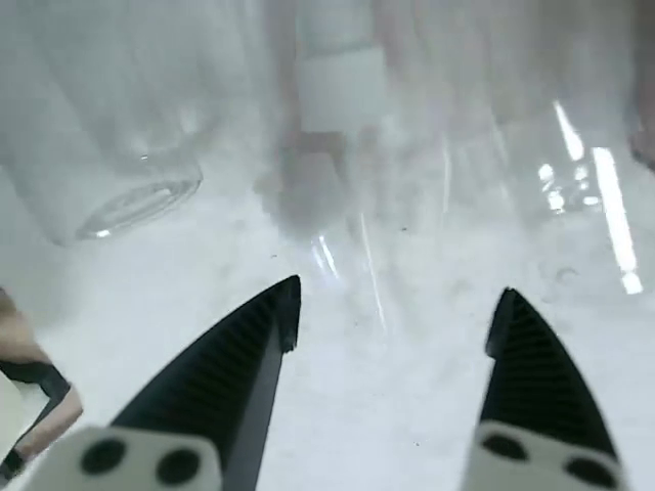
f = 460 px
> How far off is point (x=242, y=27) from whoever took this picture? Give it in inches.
The depth is 5.3 in.
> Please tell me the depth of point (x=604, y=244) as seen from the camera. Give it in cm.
Estimated at 15.9 cm.
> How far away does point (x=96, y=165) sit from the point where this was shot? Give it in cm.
It's 15.5 cm away.
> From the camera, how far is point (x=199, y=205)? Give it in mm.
Close to 160 mm.
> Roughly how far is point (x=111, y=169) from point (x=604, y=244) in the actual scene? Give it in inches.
Straight line: 6.7 in.
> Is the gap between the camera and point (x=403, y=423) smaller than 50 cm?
Yes
